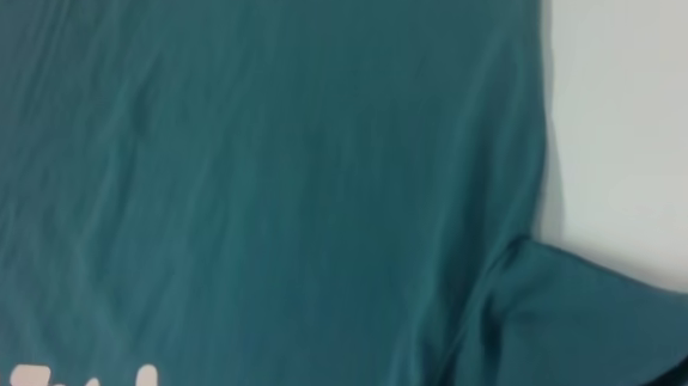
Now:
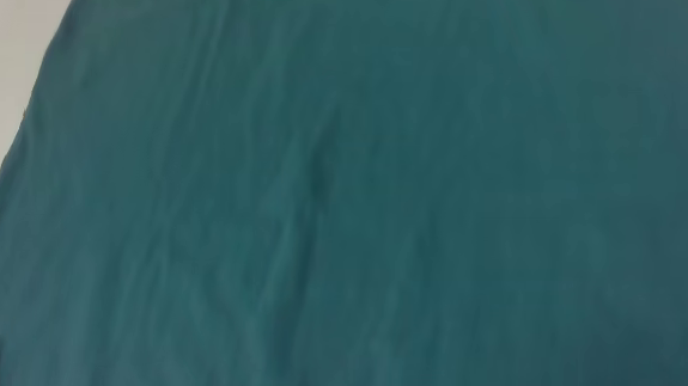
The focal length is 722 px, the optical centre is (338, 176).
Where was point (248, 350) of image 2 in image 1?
[75, 268]
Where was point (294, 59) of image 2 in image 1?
[127, 15]
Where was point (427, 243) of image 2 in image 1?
[220, 154]
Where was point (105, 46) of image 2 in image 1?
out of view
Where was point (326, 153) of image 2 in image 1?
[147, 92]
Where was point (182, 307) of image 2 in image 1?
[24, 242]
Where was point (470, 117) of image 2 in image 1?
[261, 44]
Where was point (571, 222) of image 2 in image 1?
[327, 118]
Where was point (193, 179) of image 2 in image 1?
[39, 132]
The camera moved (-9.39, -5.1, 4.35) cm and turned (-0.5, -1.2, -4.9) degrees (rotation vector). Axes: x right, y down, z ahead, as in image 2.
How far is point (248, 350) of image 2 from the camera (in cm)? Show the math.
Match in image 1: (75, 268)
Lens distortion: small
Without the rotation = (75, 268) rotated by (0.5, 1.2, 4.9) degrees = (86, 239)
Disparity in x = 86 − 248 = -162 px
Pixels from centre = 86 − 338 = -252 px
Depth = (focal length × move right − pixels from centre × move ahead) ÷ disparity = (722 × (-9.39) − (-252) × 4.35) ÷ (-162) = (-6779.58 − (-1096.2)) ÷ (-162) = -5683.38 ÷ (-162) = 35.1 cm
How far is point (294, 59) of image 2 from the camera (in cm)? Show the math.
Match in image 1: (127, 15)
Lens distortion: small
Without the rotation = (127, 15) rotated by (0.5, 1.2, 4.9) degrees = (158, -7)
Disparity in x = 158 − 294 = -136 px
Pixels from centre = 158 − 338 = -180 px
Depth = (focal length × move right − pixels from centre × move ahead) ÷ disparity = (722 × (-9.39) − (-180) × 4.35) ÷ (-136) = (-6779.58 − (-783)) ÷ (-136) = -5996.58 ÷ (-136) = 44.1 cm
